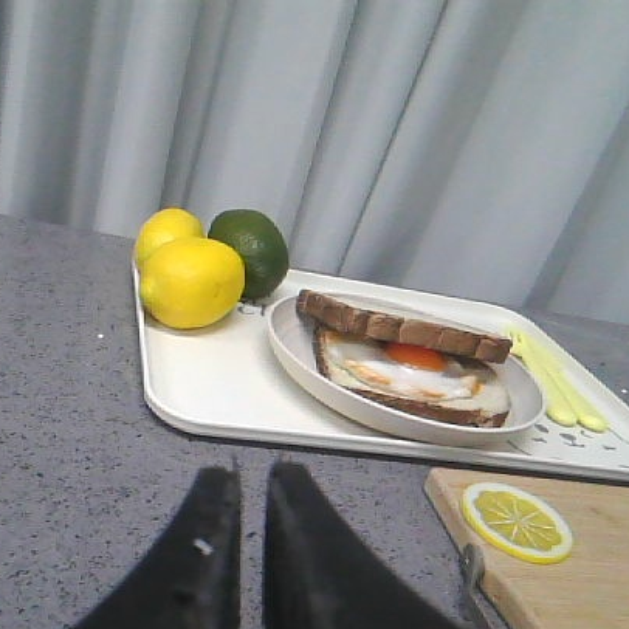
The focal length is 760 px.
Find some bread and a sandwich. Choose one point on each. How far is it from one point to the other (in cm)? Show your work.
Bread: pixel (426, 332), depth ~ 51.0 cm
Sandwich: pixel (420, 364), depth ~ 52.2 cm
Difference in the image plane ~ 2.2 cm
Depth difference = 52.2 - 51.0 = 1.2 cm
Distance = sqrt(difference in the image plane**2 + depth difference**2) = sqrt(2.2**2 + 1.2**2) = 2.5 cm
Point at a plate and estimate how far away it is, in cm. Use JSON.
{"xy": [299, 367], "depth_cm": 48.1}
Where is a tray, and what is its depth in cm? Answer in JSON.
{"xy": [216, 380], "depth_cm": 49.6}
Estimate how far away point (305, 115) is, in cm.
66.7
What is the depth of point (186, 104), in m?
0.675
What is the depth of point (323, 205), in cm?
72.4
